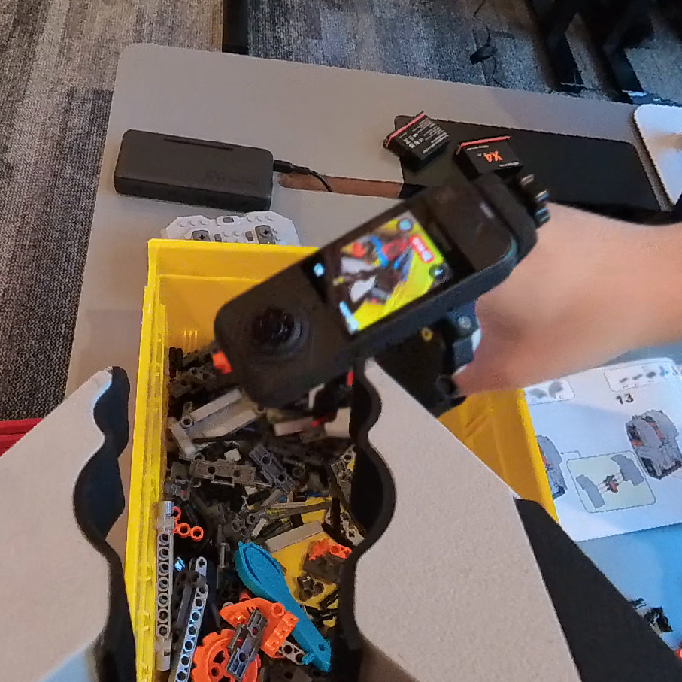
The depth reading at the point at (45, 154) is 1.46m.
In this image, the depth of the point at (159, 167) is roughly 0.50m.
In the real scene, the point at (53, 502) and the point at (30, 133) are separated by 1.68m, point to point.
